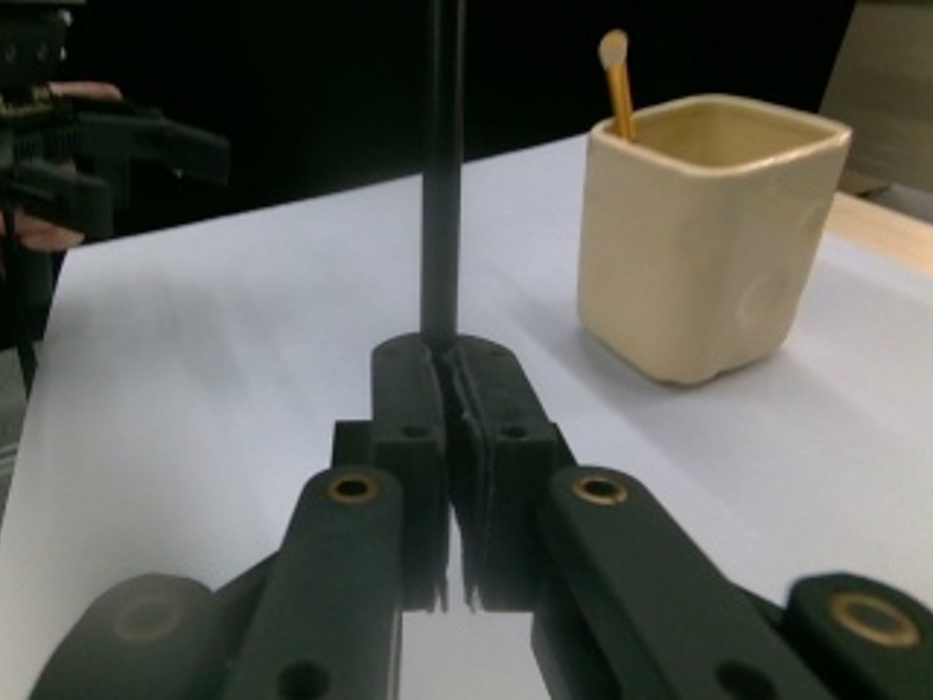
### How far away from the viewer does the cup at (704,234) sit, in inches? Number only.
9.8

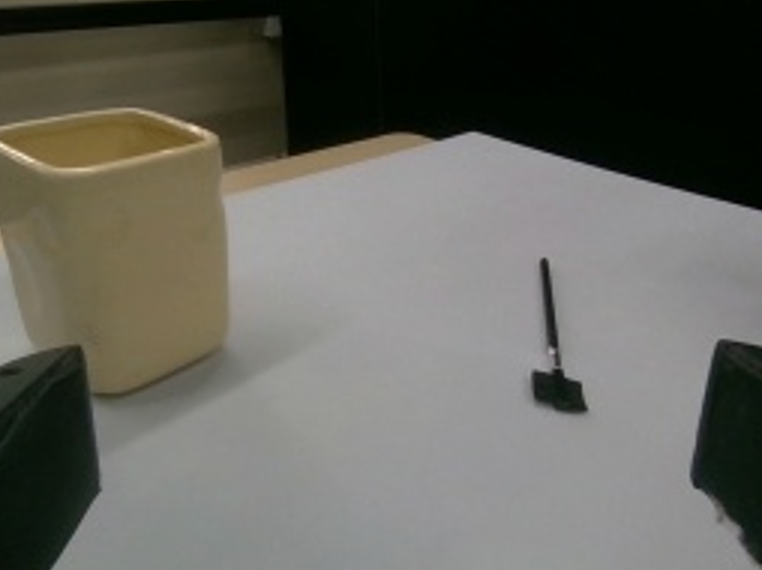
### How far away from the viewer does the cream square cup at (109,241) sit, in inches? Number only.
10.1

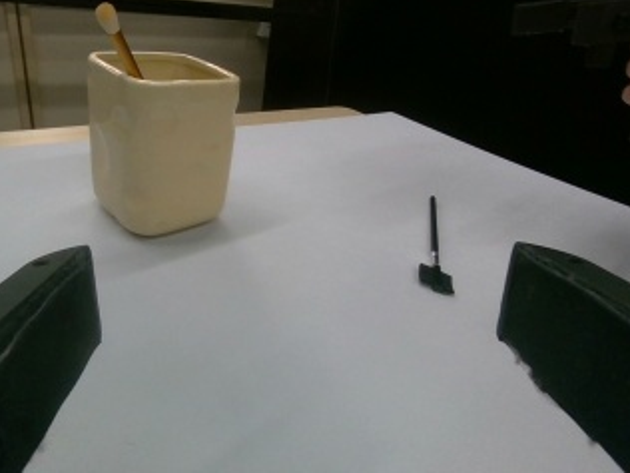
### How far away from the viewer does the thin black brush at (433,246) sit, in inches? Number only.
13.8

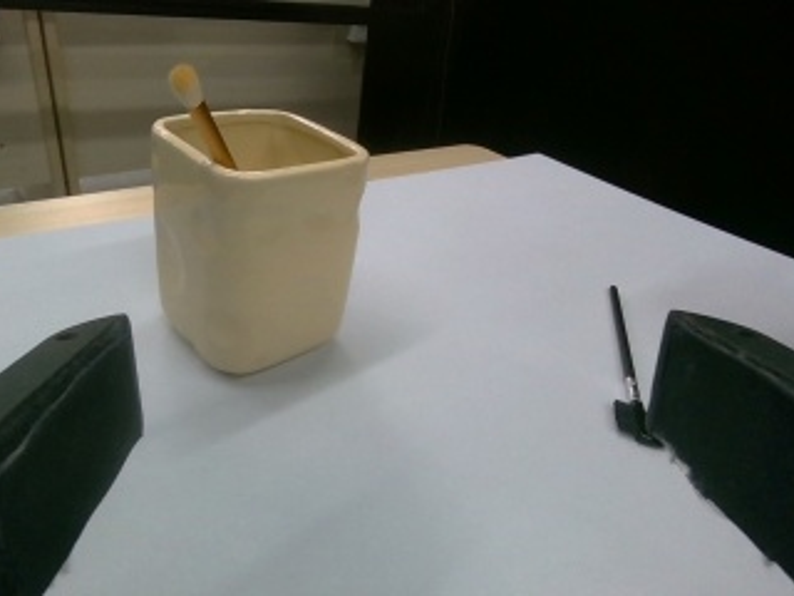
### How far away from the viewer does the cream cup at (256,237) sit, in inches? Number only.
8.8

